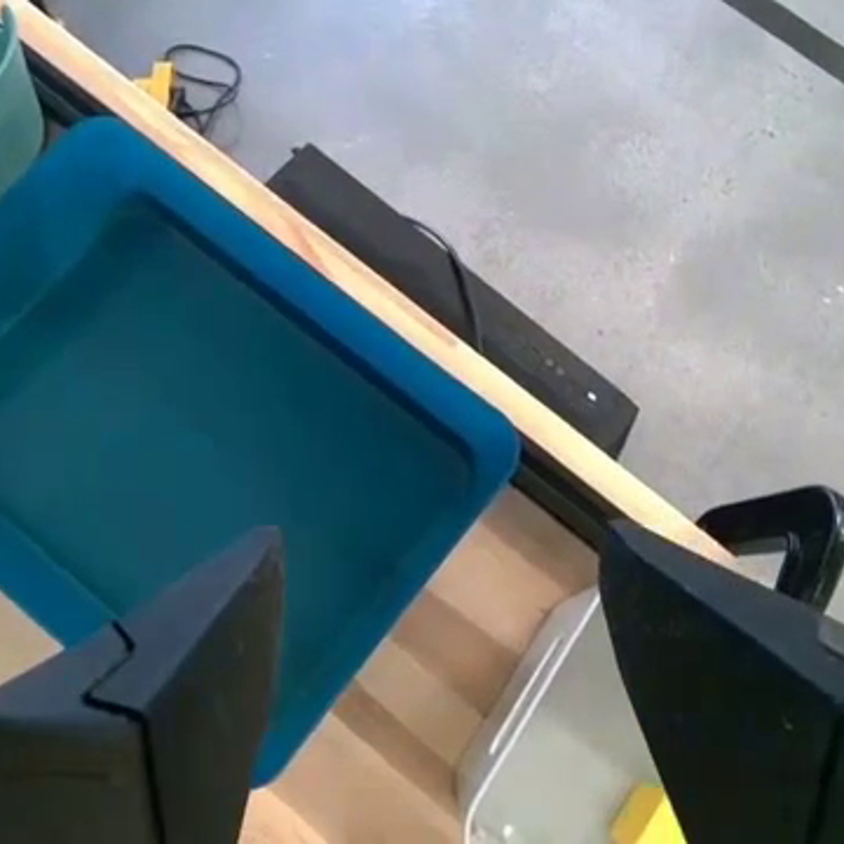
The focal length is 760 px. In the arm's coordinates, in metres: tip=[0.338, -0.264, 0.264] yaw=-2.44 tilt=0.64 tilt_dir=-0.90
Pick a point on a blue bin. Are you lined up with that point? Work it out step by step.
Blue bin: pixel (120, 395)
Going straight down, the gripper lands at: (390, 614)
Offset right in the picture ≈ -0.137 m
Offset up in the picture ≈ 0.109 m
Picture right, in the arm's axes = (cos(yaw), sin(yaw)) = (cos(-2.44), sin(-2.44)) = (-0.764, -0.645)
Picture up, in the arm's axes = (-sin(yaw), cos(yaw)) = (0.645, -0.764)
Move = offset right × picture right + offset up × picture up = -0.137 × (-0.764, -0.645) + 0.109 × (0.645, -0.764) = (0.175, 0.005) m
Target = tip + move = (0.338, -0.264) + (0.175, 0.005) = (0.513, -0.259) m
Length of the move = √(0.175² + 0.005²) = 0.175 m
Lined up (within 0.02 m)? 0.175 ≥ 0.02, so no
